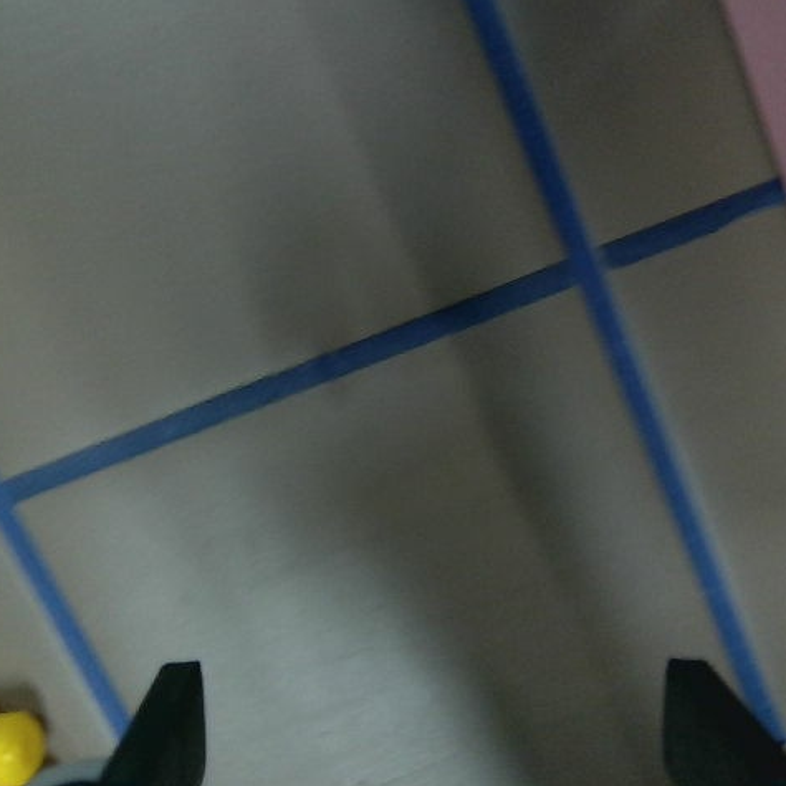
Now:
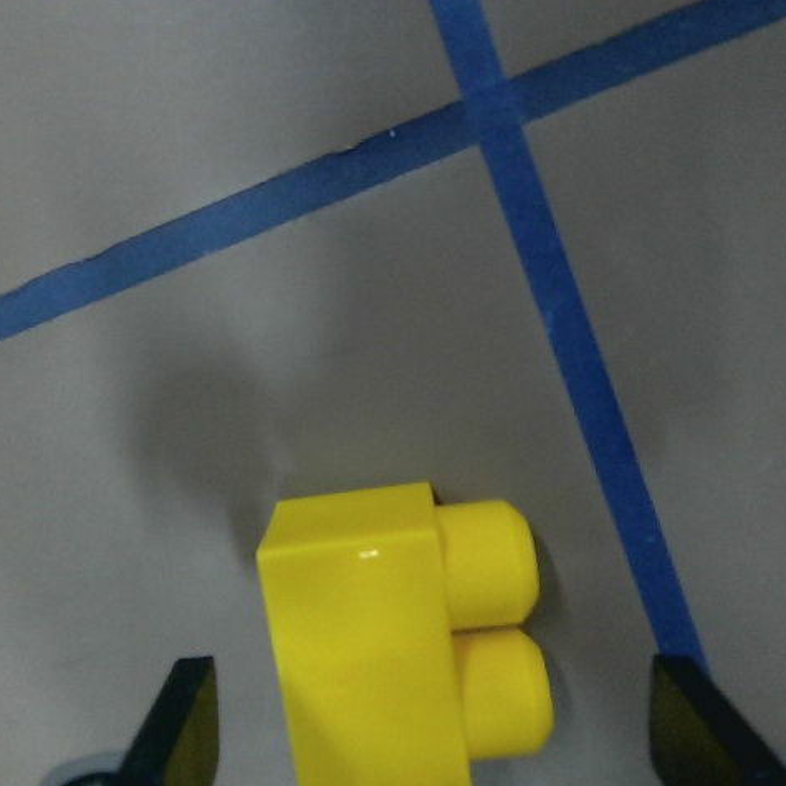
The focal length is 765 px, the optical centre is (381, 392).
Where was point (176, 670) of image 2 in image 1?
on the gripper
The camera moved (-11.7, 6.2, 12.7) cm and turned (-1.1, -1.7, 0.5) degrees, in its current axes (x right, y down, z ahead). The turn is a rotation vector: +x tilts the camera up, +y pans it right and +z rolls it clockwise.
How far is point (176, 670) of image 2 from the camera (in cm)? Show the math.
Match in image 1: it moves with the camera, so can't triangulate
Depth ≈ 13.9 cm
